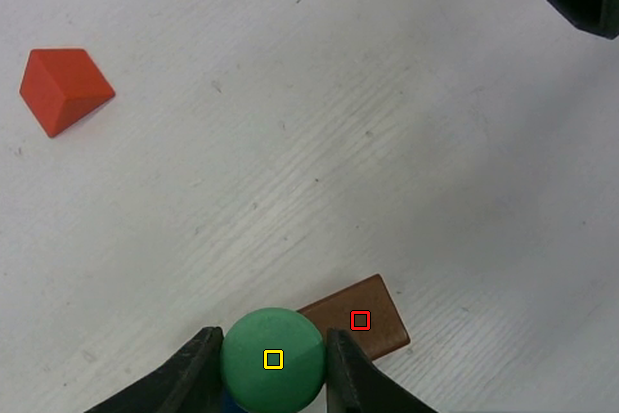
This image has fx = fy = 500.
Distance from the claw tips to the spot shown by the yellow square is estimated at 2 cm.
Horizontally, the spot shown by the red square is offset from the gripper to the right.
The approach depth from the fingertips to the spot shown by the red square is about 4 cm.
